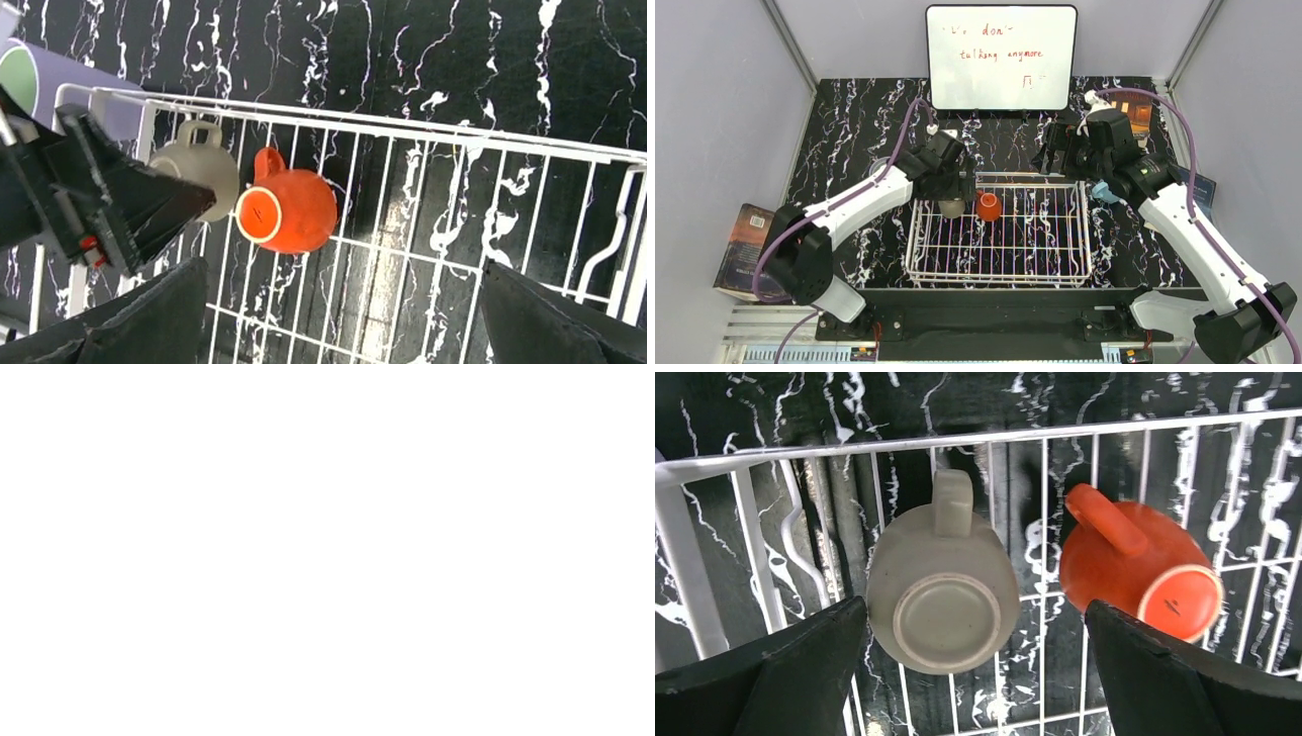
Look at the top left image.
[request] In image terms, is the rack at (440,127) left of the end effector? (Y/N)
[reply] N.
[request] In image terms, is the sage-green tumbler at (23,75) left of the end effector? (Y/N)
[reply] Y.
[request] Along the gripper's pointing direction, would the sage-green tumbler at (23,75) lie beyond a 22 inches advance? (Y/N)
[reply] N.
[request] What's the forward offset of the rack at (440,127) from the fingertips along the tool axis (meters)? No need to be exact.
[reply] 0.20 meters.
